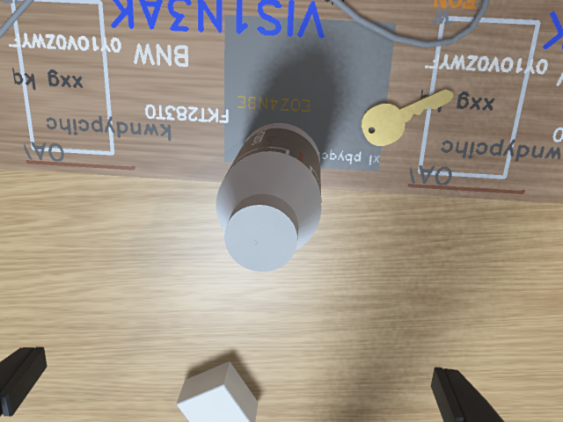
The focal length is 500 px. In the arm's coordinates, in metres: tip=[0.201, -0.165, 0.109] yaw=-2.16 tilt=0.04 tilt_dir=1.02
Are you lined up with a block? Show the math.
Block: at (217, 396)
Where the gripper would land: (267, 238)
Gap right in the image ~ -0.037 m
Gap up in the image ~ -0.163 m
Image right, in the arm's axes = (cos(yaw), sin(yaw)) = (cos(-2.16), sin(-2.16)) = (-0.556, -0.831)
Image up, in the arm's axes = (-sin(yaw), cos(yaw)) = (0.831, -0.556)
Move = gap right * image right + gap up * image up = -0.037 * (-0.556, -0.831) + (-0.163) * (0.831, -0.556) = (-0.115, 0.121) m
Target = tip + move = (0.201, -0.165) + (-0.115, 0.121) = (0.086, -0.044) m
Length of the move = sqrt((-0.115)**2 + 0.121**2) = 0.167 m
Lined up (within 0.02 m)? 0.167 >= 0.02, so no
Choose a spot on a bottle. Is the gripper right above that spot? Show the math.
Bottle: at (271, 197)
Where the gripper would land: (267, 238)
Gap right in the image ~ 0.001 m
Gap up in the image ~ 0.014 m
Image right, in the arm's axes = (cos(yaw), sin(yaw)) = (cos(-2.16), sin(-2.16)) = (-0.556, -0.831)
Image up, in the arm's axes = (-sin(yaw), cos(yaw)) = (0.831, -0.556)
Move = gap right * image right + gap up * image up = 0.001 * (-0.556, -0.831) + 0.014 * (0.831, -0.556) = (0.011, -0.009) m
Target = tip + move = (0.201, -0.165) + (0.011, -0.009) = (0.212, -0.174) m
Length of the move = sqrt(0.011**2 + (-0.009)**2) = 0.014 m
Lined up (within 0.02 m)? 0.014 < 0.02, so yes
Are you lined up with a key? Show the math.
Key: at (396, 118)
Where the gripper would land: (267, 238)
Gap right in the image ~ 0.065 m
Gap up in the image ~ 0.031 m
Image right, in the arm's axes = (cos(yaw), sin(yaw)) = (cos(-2.16), sin(-2.16)) = (-0.556, -0.831)
Image up, in the arm's axes = (-sin(yaw), cos(yaw)) = (0.831, -0.556)
Move = gap right * image right + gap up * image up = 0.065 * (-0.556, -0.831) + 0.031 * (0.831, -0.556) = (-0.010, -0.071) m
Target = tip + move = (0.201, -0.165) + (-0.010, -0.071) = (0.191, -0.236) m
Length of the move = sqrt((-0.010)**2 + (-0.071)**2) = 0.072 m
Lined up (within 0.02 m)? 0.072 >= 0.02, so no
